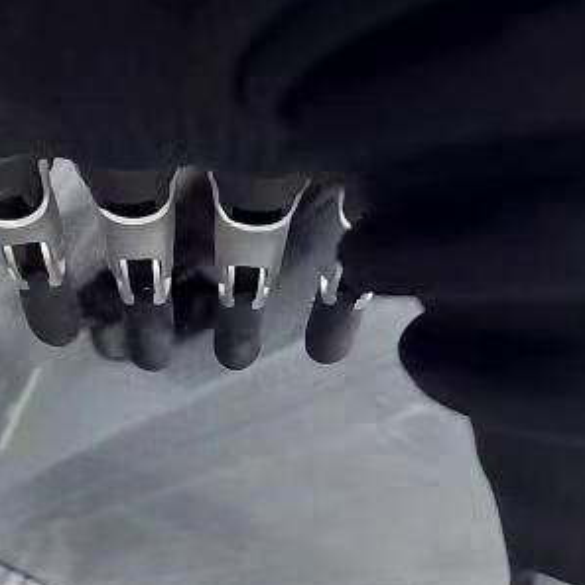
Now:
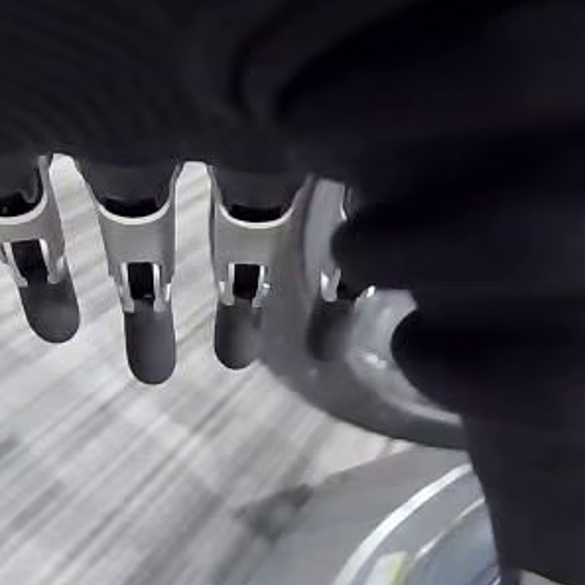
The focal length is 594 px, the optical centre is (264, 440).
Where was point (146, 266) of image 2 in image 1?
on the gripper
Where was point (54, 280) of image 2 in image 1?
on the gripper
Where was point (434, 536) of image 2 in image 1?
hidden
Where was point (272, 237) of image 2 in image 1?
on the gripper
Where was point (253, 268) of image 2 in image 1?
on the gripper
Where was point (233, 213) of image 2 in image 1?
on the gripper
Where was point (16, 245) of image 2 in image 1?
on the gripper
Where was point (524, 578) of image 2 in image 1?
on the gripper
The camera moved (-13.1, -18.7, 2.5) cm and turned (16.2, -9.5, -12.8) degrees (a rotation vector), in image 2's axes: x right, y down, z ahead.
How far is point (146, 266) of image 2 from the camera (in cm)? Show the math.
Match in image 1: it moves with the camera, so can't triangulate
Estimated depth ≈ 15.0 cm
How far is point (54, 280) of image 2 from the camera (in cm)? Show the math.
Match in image 1: it moves with the camera, so can't triangulate
Estimated depth ≈ 15.2 cm
